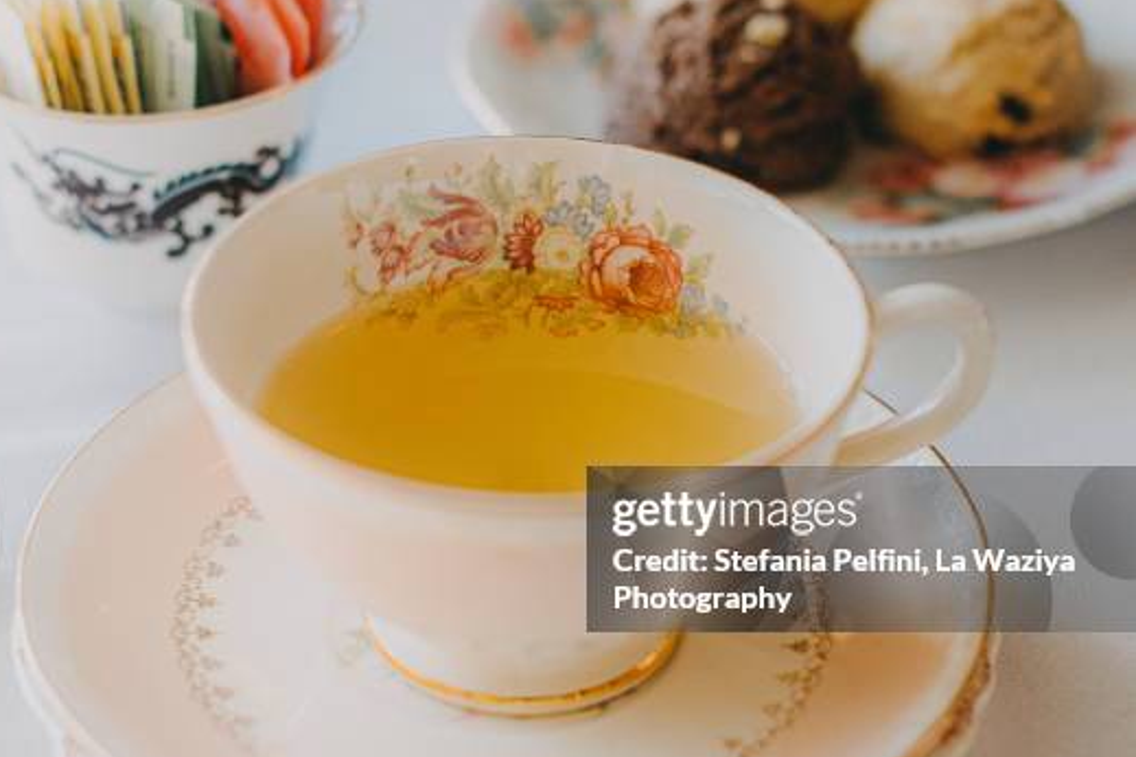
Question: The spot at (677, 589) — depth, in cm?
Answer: 35.9

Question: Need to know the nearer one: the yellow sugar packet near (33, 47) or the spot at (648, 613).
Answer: spot at (648, 613)

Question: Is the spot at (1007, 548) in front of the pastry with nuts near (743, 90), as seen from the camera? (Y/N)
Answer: Y

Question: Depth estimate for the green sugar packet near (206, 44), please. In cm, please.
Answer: 46.0

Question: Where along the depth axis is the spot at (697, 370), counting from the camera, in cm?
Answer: 39.9

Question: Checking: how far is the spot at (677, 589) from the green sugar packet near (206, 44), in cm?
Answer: 16.0

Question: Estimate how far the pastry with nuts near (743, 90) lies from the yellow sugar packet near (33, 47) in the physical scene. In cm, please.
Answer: 14.7

